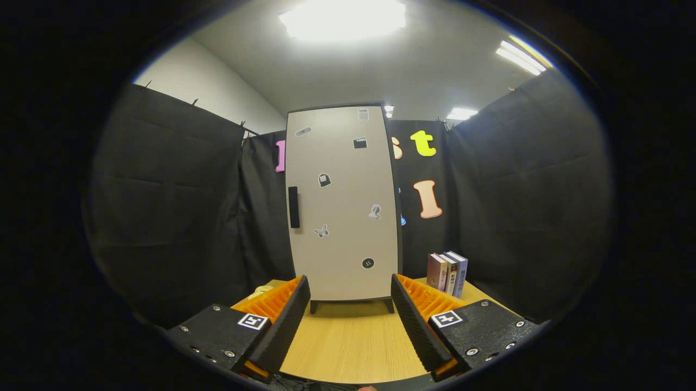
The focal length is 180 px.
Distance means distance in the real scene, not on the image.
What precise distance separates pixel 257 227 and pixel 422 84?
2.742 meters

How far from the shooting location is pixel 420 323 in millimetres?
72

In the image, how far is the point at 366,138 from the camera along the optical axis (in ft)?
1.601

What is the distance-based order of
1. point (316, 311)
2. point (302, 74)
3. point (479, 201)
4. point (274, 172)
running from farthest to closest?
point (302, 74), point (274, 172), point (479, 201), point (316, 311)

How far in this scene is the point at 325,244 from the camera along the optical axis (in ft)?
1.540

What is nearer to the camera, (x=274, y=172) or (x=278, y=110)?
(x=274, y=172)

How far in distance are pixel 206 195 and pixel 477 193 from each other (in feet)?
5.965

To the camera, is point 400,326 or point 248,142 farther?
point 248,142

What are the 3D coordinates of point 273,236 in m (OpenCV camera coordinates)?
(-0.532, 0.263, 1.105)

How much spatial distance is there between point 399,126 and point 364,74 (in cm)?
115.8

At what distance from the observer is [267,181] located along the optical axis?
1220mm

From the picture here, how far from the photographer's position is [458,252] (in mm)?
1139

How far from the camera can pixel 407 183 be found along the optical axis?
4.198 feet

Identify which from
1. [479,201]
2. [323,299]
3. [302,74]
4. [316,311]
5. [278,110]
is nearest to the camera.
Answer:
[323,299]

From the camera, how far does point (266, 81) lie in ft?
5.058

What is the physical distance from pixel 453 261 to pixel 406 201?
0.723 meters

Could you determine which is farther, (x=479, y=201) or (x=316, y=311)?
(x=479, y=201)

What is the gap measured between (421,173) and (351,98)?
6.244 feet

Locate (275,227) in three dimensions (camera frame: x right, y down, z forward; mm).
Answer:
(-525, 197, 1125)

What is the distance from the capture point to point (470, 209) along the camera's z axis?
1.080 m

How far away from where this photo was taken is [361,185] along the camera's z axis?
0.482 meters

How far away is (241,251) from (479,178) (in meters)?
1.753

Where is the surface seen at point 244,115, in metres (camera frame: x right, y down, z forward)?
(-1.221, -1.138, 1.519)
